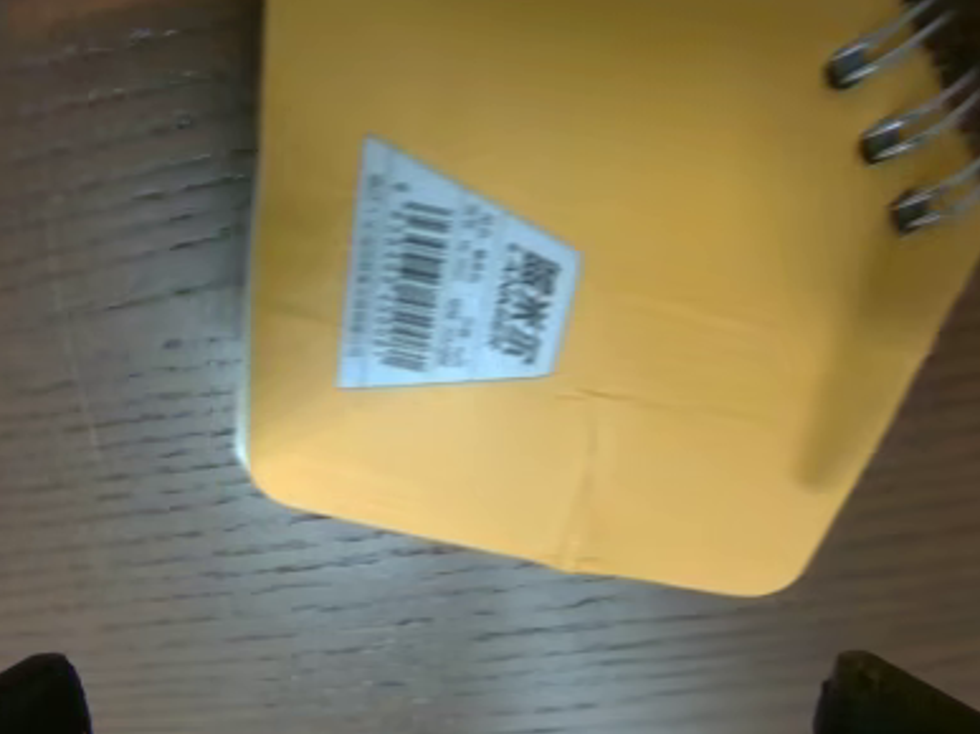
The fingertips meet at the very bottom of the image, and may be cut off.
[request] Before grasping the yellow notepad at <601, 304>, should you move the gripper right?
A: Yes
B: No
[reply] A
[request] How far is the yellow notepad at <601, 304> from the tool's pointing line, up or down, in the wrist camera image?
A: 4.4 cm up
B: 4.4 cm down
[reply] A
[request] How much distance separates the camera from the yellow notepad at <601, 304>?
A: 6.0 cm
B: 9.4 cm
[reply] B
